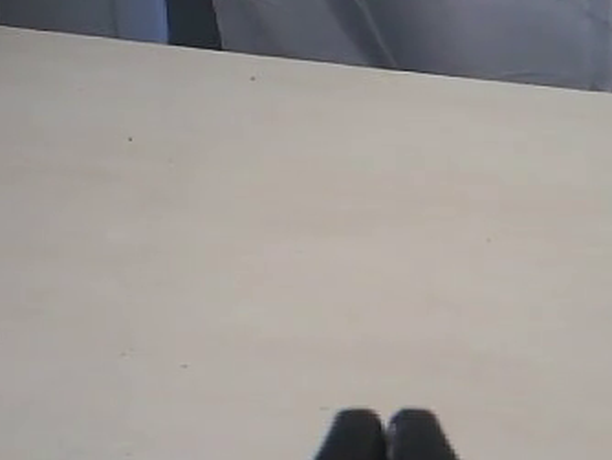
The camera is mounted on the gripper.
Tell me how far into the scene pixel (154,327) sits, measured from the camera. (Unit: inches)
16.5
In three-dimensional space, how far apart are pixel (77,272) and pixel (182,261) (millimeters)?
50
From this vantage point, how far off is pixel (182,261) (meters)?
0.464
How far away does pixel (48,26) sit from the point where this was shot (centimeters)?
96.8
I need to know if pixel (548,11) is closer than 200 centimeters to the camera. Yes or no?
Yes.
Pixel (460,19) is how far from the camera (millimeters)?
821
